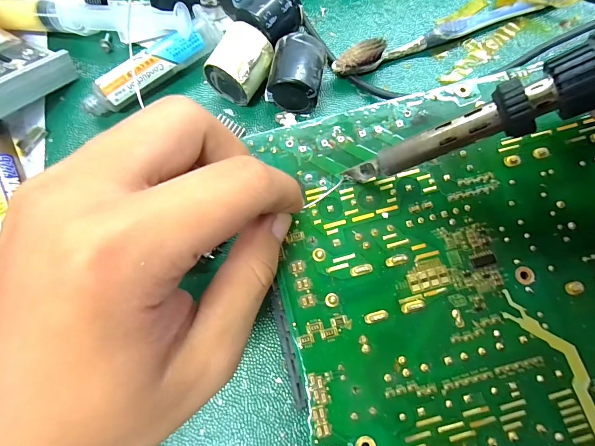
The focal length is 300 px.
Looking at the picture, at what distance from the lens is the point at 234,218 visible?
8.1cm

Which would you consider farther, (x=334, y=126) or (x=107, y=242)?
(x=334, y=126)

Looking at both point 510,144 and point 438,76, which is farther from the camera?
point 438,76

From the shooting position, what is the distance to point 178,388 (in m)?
0.083

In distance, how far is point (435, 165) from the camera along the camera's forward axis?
141 mm

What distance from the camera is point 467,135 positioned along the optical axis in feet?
0.355

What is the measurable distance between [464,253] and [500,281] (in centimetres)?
1.7

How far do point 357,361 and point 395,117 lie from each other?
0.370 feet

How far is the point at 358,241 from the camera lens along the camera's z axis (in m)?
0.133

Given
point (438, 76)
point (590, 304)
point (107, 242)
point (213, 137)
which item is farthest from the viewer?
point (438, 76)

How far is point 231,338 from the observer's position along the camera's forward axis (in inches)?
3.70

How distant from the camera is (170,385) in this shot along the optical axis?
3.22 inches

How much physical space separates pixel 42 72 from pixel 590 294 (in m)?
0.291

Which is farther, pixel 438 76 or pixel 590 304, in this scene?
pixel 438 76

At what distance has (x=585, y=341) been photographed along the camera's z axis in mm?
120

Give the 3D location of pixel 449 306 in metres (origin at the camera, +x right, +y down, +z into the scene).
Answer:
(0.063, 0.034, 0.125)

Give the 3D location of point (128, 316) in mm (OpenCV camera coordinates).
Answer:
(-38, 21, 68)

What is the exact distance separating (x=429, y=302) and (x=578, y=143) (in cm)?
10.2

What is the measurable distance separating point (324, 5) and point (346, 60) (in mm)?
63

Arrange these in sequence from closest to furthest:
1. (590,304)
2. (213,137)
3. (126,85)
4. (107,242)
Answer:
(107,242), (213,137), (590,304), (126,85)

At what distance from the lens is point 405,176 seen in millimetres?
140

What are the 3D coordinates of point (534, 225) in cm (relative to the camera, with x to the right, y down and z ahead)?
(10.3, 0.1, 13.2)

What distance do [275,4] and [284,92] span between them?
5.1 centimetres
